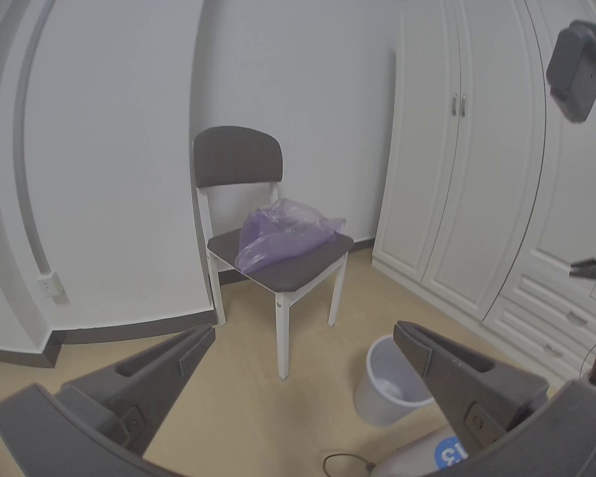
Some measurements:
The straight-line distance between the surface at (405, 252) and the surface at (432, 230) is 0.23 metres.
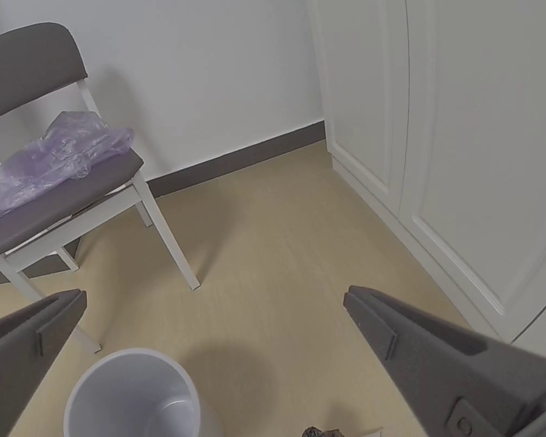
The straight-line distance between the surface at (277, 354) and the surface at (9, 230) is 0.62 metres.
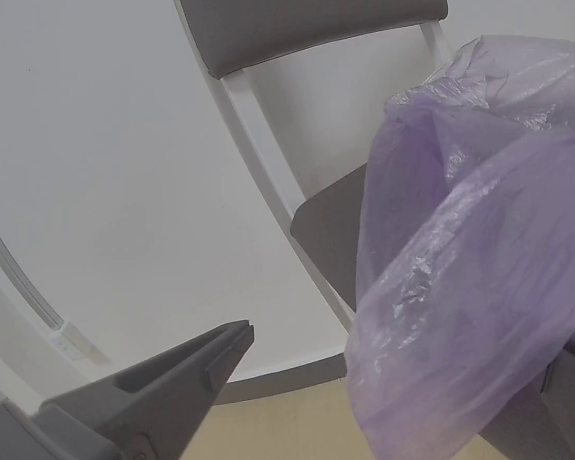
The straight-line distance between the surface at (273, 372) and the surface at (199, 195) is 0.41 metres.
